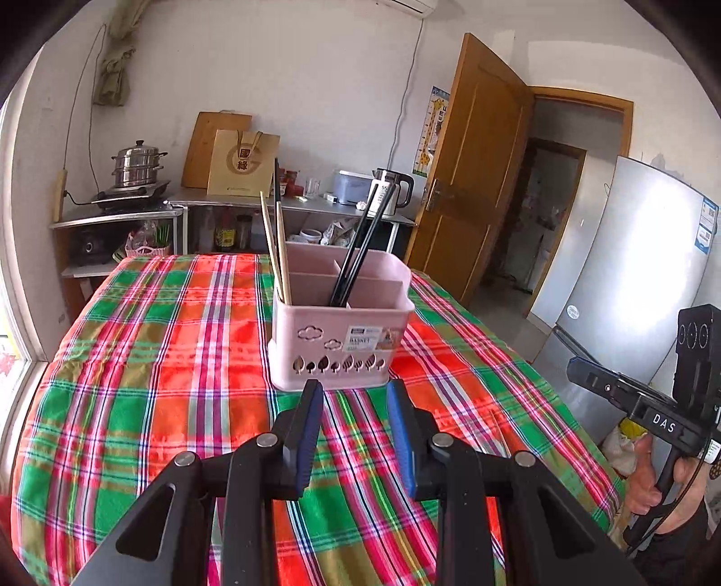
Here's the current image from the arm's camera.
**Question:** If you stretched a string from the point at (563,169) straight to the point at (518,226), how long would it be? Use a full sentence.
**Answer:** In the real scene, the point at (563,169) and the point at (518,226) are separated by 1.04 m, point to point.

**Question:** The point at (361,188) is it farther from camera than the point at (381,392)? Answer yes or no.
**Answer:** Yes.

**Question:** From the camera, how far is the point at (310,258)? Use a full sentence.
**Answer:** The depth of the point at (310,258) is 0.32 m.

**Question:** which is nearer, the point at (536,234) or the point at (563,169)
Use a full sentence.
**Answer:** Depth-wise, of the point at (536,234) and the point at (563,169), the nearer is the point at (563,169).

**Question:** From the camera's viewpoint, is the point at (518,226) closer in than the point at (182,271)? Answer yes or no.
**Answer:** No.

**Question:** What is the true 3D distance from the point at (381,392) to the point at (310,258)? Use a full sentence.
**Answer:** The segment joining the point at (381,392) and the point at (310,258) has a length of 0.18 m.

